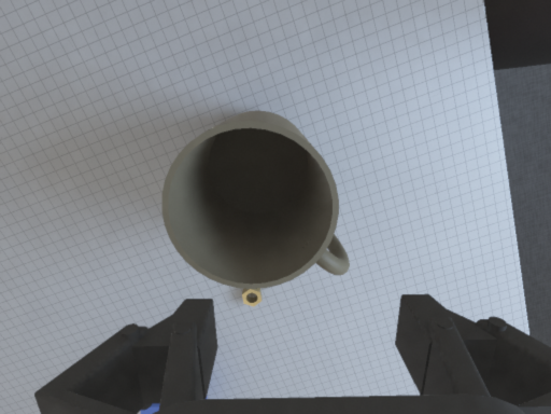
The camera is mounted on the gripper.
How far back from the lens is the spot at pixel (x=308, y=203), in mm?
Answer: 221 mm from the camera.
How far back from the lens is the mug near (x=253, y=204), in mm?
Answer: 264 mm from the camera.
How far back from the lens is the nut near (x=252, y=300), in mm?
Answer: 293 mm from the camera.
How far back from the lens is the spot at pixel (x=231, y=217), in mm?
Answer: 244 mm from the camera.
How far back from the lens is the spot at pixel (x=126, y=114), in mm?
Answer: 245 mm from the camera.
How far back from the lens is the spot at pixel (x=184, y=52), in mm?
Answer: 232 mm from the camera.
